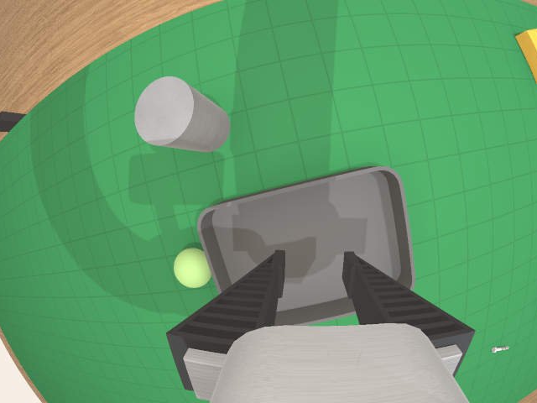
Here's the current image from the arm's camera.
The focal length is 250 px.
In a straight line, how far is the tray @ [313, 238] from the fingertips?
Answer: 5.4cm away.
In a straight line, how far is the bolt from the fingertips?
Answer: 32.4cm away.
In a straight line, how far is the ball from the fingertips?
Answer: 10.0cm away.
